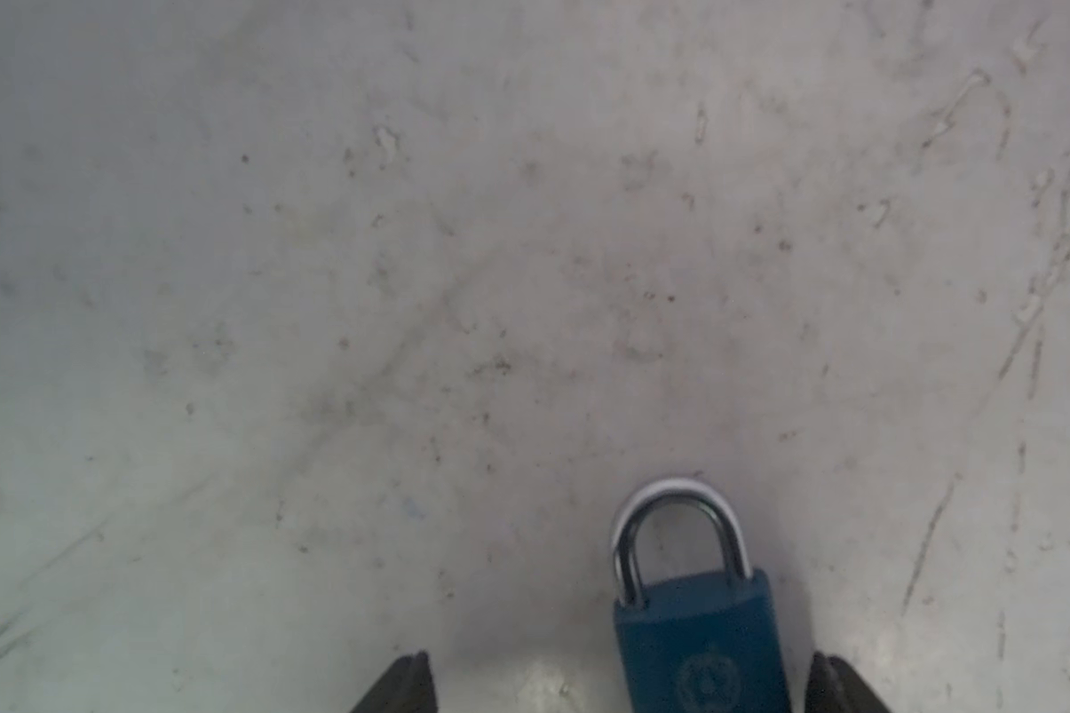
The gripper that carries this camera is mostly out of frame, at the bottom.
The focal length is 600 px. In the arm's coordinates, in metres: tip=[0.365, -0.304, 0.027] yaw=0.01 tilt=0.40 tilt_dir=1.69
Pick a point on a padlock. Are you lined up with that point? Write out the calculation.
Padlock: at (702, 677)
Where the gripper would land: (620, 701)
Gap right in the image ≈ 0.013 m
Gap up in the image ≈ 0.006 m
Image right, in the arm's axes = (cos(yaw), sin(yaw)) = (cos(0.01), sin(0.01)) = (1.000, 0.010)
Image up, in the arm's axes = (-sin(yaw), cos(yaw)) = (-0.010, 1.000)
Move = gap right * image right + gap up * image up = 0.013 * (1.000, 0.010) + 0.006 * (-0.010, 1.000) = (0.013, 0.006) m
Goal = tip + move = (0.365, -0.304) + (0.013, 0.006) = (0.378, -0.298) m
Length of the move = sqrt(0.013^2 + 0.006^2) = 0.014 m
Lined up (within 0.02 m)? 0.014 < 0.02, so yes
